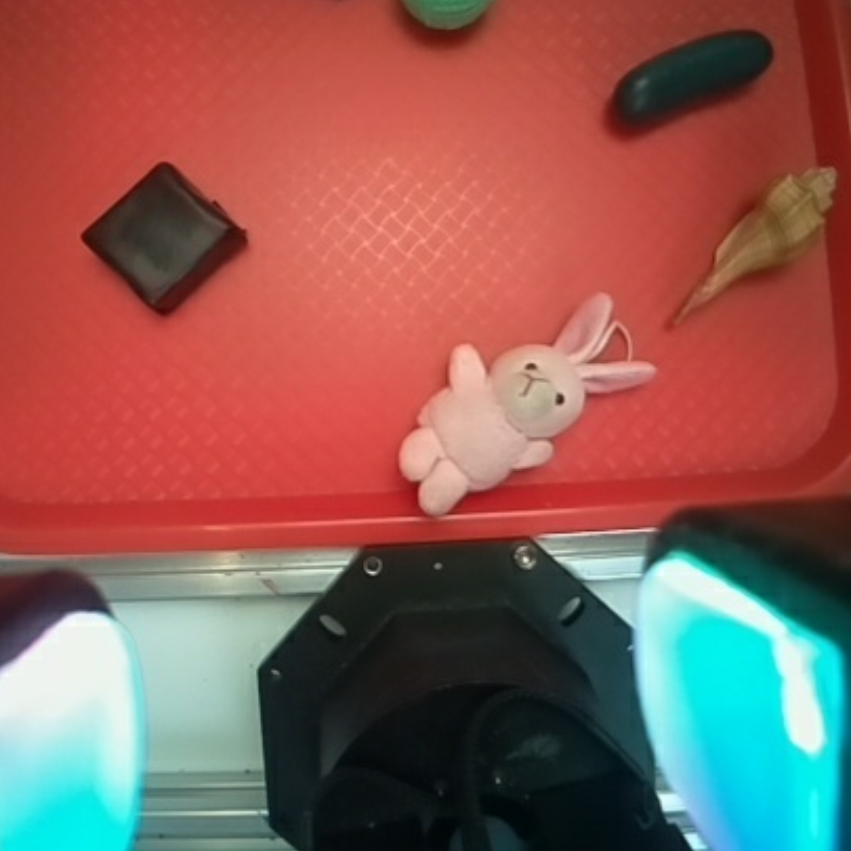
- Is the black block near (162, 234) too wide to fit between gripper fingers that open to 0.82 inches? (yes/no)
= Yes.
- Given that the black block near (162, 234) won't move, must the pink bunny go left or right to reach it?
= left
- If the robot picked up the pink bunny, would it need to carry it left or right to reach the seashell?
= right
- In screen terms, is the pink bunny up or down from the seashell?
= down
